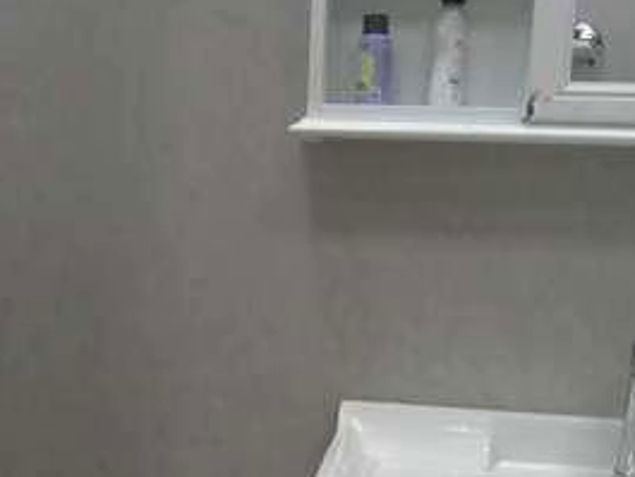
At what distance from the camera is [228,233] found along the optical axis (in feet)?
4.416

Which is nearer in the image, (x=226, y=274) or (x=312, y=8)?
(x=312, y=8)

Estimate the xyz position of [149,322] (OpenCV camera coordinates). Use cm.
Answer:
(-24.7, 12.4, 136.2)

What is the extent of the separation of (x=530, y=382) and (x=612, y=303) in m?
0.151

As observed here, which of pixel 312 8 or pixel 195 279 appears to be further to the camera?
pixel 195 279

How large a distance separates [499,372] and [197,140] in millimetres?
534

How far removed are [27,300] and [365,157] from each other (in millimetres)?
542

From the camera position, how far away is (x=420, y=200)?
1.314 m

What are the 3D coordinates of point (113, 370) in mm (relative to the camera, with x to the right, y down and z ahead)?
(-304, 197, 1371)

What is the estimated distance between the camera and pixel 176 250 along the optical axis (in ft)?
4.445

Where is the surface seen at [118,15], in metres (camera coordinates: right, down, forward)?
(-0.284, -0.313, 1.354)

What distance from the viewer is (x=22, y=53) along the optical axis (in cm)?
137.0

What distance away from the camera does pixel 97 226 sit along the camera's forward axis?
1.367m

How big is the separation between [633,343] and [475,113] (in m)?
0.354

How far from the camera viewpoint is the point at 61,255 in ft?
4.507

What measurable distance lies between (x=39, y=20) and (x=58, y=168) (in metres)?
0.213

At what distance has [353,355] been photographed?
1331 mm

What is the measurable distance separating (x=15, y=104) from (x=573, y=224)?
2.652 feet

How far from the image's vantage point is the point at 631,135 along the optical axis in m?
1.168

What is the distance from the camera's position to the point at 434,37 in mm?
1303
